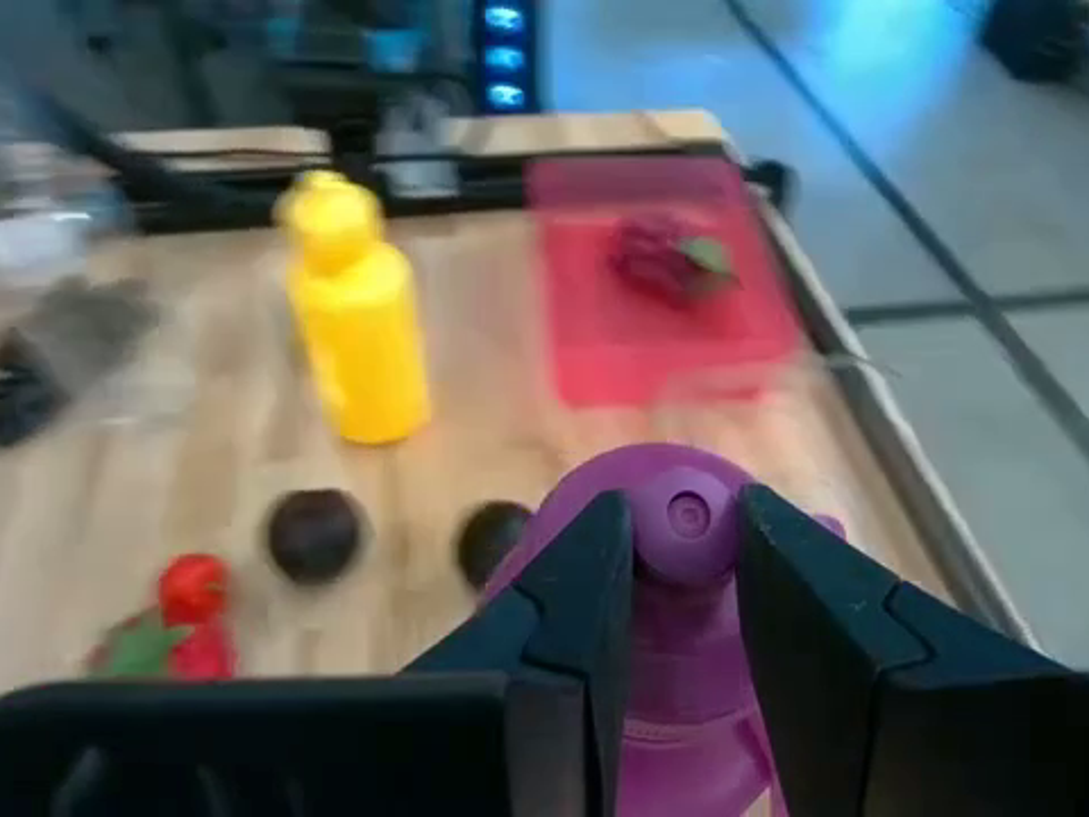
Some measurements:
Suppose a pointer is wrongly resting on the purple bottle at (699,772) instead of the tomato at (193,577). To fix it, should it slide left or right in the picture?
Left
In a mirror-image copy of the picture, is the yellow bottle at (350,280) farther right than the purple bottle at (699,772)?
Yes
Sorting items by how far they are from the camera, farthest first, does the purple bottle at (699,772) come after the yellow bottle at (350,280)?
Yes
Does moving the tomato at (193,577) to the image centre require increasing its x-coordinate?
Yes
